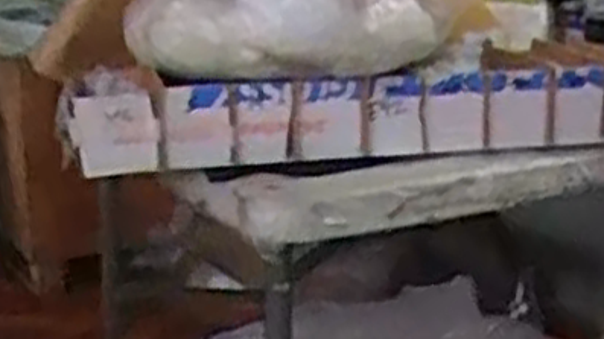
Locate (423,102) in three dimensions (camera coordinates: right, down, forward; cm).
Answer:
(11.6, -6.4, 99.3)

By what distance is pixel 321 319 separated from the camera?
1.481 meters

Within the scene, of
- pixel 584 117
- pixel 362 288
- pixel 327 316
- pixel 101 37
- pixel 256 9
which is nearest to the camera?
pixel 256 9

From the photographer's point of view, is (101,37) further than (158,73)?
Yes

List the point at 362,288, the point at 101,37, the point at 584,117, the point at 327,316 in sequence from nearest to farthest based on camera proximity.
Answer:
the point at 584,117 < the point at 101,37 < the point at 327,316 < the point at 362,288

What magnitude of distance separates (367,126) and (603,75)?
25.0 cm

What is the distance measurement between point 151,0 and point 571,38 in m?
0.678

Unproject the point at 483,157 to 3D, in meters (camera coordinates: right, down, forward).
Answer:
(0.173, -0.012, 0.993)

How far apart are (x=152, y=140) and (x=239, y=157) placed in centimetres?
8.1

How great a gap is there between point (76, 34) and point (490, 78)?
0.464 m

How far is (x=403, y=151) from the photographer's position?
1005 mm

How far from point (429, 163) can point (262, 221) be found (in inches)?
7.09

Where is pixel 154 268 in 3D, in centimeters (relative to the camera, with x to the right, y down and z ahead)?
(-35.7, 23.9, 250.7)

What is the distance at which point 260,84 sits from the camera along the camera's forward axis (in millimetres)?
950

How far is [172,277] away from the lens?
2.544 meters

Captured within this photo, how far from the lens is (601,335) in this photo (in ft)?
7.102

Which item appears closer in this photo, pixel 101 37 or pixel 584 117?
pixel 584 117

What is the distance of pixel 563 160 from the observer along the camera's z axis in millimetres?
1012

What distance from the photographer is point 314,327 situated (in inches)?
57.23

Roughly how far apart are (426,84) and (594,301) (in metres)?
1.471

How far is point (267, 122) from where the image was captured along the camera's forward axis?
3.133 ft

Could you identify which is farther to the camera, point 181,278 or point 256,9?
point 181,278

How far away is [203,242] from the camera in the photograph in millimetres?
2546
